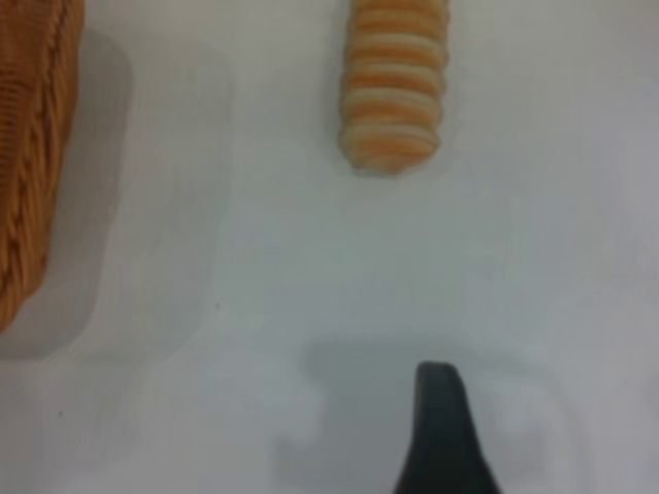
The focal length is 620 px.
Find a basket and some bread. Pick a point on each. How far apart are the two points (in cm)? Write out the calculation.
Basket: at (39, 30), depth ≈ 34.3 cm
Bread: at (394, 86), depth ≈ 37.6 cm
Gap in the image plane ≈ 19.8 cm
Depth gap = 37.6 − 34.3 = 3.3 cm
Distance = √(gap in the image plane² + depth gap²) = √(19.8² + 3.3²) = 20.1 cm
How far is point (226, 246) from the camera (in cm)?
38.1
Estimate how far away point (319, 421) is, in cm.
36.4
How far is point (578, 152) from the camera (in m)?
0.416
